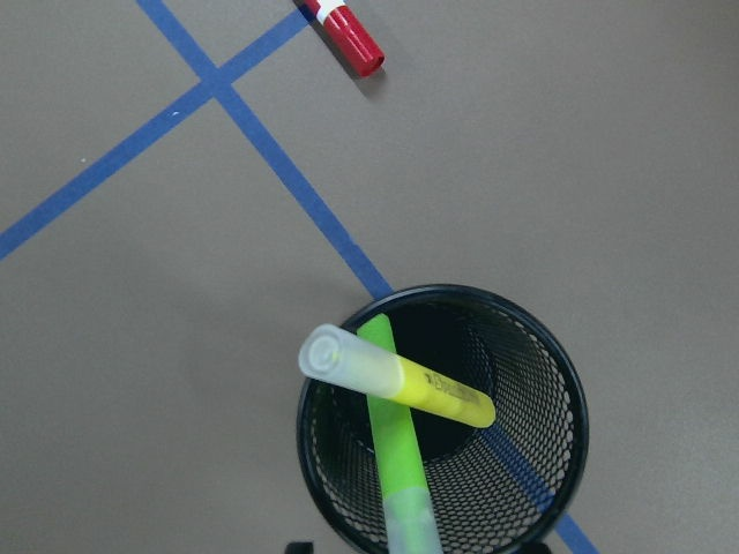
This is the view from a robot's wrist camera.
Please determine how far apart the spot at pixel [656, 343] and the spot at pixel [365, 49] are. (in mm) 202 mm or so.
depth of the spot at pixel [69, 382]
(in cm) 25.6 cm or so.
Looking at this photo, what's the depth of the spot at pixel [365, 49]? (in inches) 10.0 in, roughly.
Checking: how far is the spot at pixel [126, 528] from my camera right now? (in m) Its depth is about 0.253 m.
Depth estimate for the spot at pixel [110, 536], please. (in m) Maybe 0.253 m.
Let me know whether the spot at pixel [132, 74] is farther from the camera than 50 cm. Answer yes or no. No
